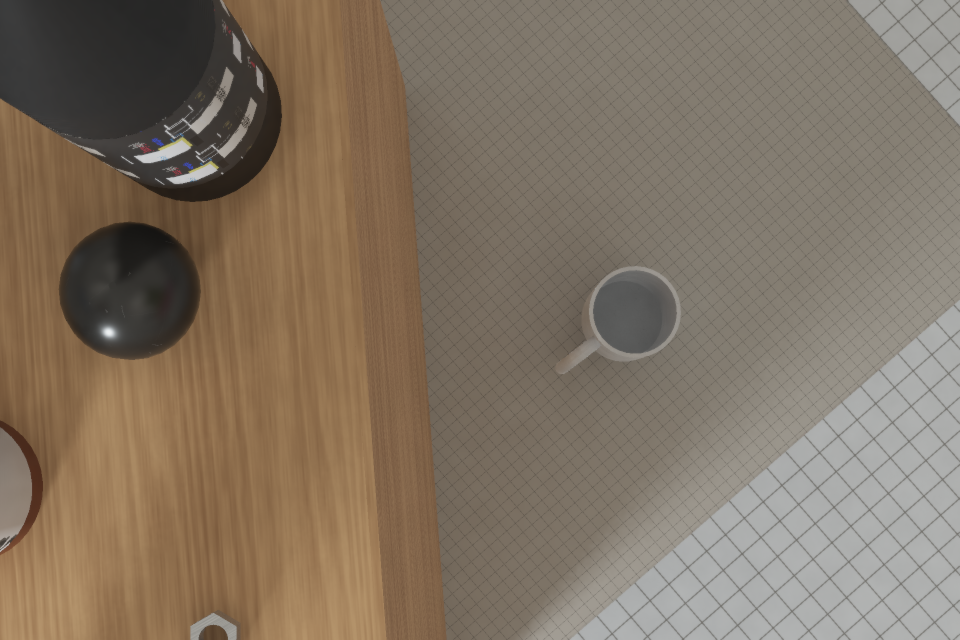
<question>How much extra distance from the camera does pixel [416, 358] have compared with pixel [334, 309]?</question>
<answer>40.9cm</answer>
<question>How much extra distance from the camera does the mug near [627, 317] have compared with the ball near [129, 290]?</question>
<answer>59.6cm</answer>
<question>quick q: pixel [164, 99] under 70cm from the cam?</question>
<answer>yes</answer>
<question>How much distance lies between the mug near [627, 317] and the ball near [129, 290], point to point?</question>
<answer>64.9cm</answer>
<question>In this picture, how far from the camera is pixel [62, 391]?</question>
<answer>62.7cm</answer>
